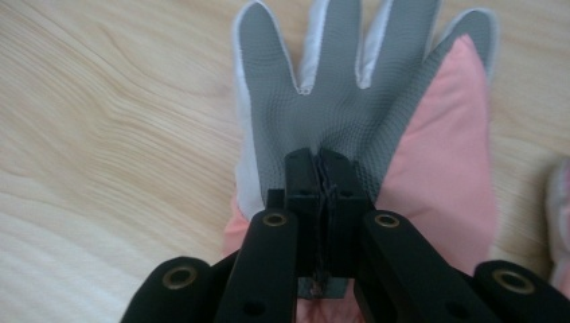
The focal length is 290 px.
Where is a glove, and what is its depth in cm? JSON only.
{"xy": [382, 102], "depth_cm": 16.1}
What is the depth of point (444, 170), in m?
0.133
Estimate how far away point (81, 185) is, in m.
0.151
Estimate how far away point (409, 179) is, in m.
0.129
